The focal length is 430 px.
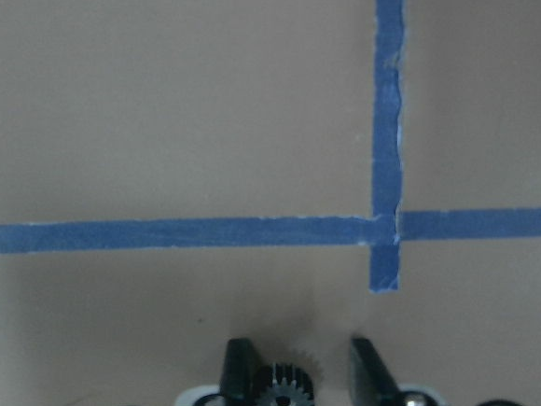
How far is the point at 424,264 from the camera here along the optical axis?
0.146m

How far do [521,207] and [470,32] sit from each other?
0.191 ft

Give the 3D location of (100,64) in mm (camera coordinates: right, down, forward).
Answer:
(-53, -43, 136)

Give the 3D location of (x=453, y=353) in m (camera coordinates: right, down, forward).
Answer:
(0.064, 0.053, 0.152)

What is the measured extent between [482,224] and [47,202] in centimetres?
14.5

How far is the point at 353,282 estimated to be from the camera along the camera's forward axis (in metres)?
0.147

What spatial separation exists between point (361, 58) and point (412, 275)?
0.073m

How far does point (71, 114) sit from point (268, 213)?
0.071 metres

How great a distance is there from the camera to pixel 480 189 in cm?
14.1

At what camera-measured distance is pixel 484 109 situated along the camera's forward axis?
13.7 cm

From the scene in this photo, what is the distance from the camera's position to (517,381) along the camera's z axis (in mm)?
153

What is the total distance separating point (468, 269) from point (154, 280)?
107mm

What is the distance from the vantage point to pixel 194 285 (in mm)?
148

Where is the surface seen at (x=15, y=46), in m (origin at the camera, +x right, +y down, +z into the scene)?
(-0.080, -0.049, 0.135)

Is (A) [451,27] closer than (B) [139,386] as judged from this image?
Yes

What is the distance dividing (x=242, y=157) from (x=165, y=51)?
0.040m

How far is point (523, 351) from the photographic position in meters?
0.151

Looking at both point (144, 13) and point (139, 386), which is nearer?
point (144, 13)

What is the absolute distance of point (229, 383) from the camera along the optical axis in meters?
0.125

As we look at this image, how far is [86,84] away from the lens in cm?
13.7
